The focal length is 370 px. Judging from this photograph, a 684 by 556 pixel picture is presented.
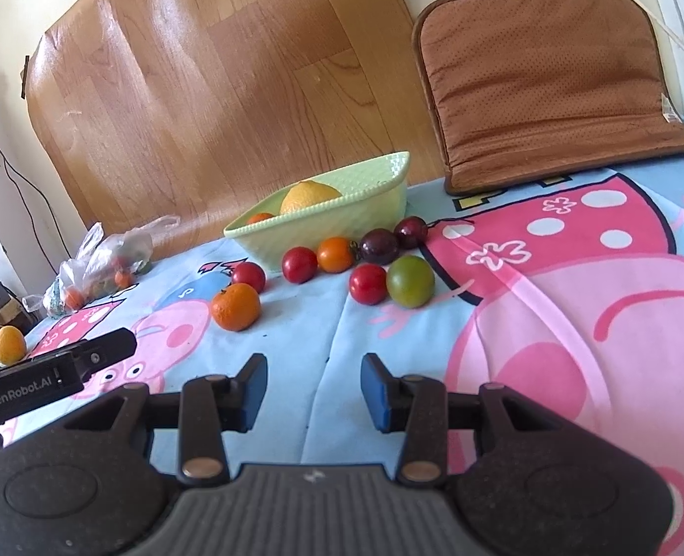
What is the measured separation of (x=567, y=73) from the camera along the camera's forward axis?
355mm

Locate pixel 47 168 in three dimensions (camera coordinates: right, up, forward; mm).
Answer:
(-654, 249, 605)

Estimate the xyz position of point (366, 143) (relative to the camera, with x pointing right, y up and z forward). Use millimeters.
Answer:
(36, 187, 491)

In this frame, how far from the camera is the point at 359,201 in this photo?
0.27 metres

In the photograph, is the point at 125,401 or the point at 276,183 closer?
the point at 125,401

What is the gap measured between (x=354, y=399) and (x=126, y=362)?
8.74 inches

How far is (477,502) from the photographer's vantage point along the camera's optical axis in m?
0.05

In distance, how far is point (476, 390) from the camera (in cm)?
14.2

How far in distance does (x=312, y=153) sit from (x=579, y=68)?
0.40 meters

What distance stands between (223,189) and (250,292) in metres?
0.37

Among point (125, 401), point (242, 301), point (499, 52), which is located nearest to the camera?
point (125, 401)

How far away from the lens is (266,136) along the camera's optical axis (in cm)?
50.5

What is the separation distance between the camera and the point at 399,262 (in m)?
0.21

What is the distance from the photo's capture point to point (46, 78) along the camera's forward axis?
0.48 metres

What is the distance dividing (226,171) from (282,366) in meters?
0.43

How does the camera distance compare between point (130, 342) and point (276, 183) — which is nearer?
point (130, 342)

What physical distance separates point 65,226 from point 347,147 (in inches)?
26.82

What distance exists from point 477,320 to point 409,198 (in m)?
0.24

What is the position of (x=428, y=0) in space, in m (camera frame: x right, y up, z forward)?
(0.119, 0.353, 0.367)

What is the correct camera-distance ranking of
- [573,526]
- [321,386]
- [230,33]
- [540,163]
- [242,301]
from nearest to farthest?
[573,526] → [321,386] → [242,301] → [540,163] → [230,33]

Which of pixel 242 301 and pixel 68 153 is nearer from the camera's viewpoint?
pixel 242 301

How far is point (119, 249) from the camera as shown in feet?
1.71

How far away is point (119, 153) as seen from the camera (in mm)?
561
